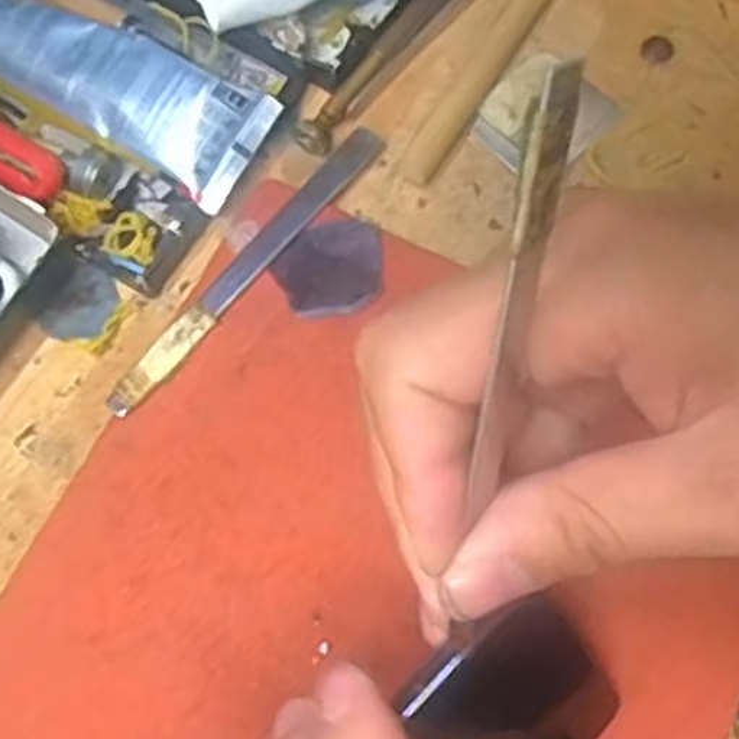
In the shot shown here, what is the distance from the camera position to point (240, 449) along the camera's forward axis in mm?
312

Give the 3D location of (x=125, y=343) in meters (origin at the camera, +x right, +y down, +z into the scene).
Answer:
(-0.082, -0.009, 0.330)

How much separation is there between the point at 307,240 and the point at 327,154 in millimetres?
38

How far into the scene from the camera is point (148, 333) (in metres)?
0.33

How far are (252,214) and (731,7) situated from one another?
0.609 feet

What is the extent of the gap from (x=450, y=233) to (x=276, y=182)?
0.204 ft

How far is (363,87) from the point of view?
0.35 m

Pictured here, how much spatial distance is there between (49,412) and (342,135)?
138 millimetres

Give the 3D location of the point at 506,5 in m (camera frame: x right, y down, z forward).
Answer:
(0.050, -0.132, 0.361)

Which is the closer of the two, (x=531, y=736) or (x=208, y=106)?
(x=531, y=736)

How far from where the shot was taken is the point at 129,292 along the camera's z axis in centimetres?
33.6

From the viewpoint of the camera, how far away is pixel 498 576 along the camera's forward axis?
196 mm

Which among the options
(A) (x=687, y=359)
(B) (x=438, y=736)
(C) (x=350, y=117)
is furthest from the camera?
(C) (x=350, y=117)

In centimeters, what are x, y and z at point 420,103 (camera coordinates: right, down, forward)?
(1.8, -9.4, 35.2)

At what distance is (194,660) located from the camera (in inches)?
11.54

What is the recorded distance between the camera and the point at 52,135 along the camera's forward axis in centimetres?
34.5

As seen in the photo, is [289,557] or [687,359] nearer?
[687,359]

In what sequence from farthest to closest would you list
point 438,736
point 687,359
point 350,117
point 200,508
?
point 350,117 → point 200,508 → point 438,736 → point 687,359

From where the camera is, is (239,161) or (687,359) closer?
(687,359)

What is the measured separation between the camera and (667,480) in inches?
7.41

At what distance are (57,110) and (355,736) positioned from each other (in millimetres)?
231

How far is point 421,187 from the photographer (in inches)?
13.49

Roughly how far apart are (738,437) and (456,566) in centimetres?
5.7
